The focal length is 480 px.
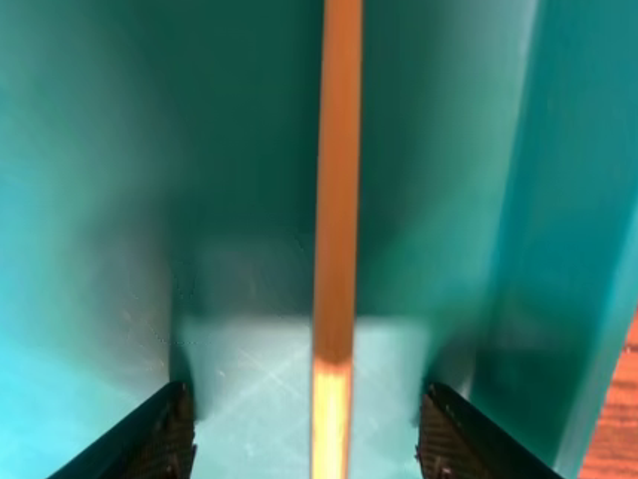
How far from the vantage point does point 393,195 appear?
0.080 metres

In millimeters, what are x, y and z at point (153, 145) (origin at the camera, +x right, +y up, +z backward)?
(-26, 15, -75)

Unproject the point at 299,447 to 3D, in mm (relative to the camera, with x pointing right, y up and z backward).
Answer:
(-4, -45, -104)

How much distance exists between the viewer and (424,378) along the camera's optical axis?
3.81 inches

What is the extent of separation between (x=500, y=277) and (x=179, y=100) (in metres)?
0.062

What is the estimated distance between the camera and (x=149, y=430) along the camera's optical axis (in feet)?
0.237

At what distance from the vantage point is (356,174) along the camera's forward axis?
0.075 m

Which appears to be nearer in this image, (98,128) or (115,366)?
(98,128)

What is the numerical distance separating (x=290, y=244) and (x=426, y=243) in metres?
0.023

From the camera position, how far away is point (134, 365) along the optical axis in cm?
9.4

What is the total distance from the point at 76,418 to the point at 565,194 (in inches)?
4.05

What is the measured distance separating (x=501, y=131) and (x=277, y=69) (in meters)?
0.036

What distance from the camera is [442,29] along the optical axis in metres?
0.069

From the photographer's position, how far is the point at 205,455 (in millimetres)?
105

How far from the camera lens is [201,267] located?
0.085m

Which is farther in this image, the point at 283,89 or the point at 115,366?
the point at 115,366

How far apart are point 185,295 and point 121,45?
0.140ft

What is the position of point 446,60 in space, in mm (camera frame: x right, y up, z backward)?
(19, 26, -71)

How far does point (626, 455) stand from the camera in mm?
106

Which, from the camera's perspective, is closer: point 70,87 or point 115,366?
point 70,87
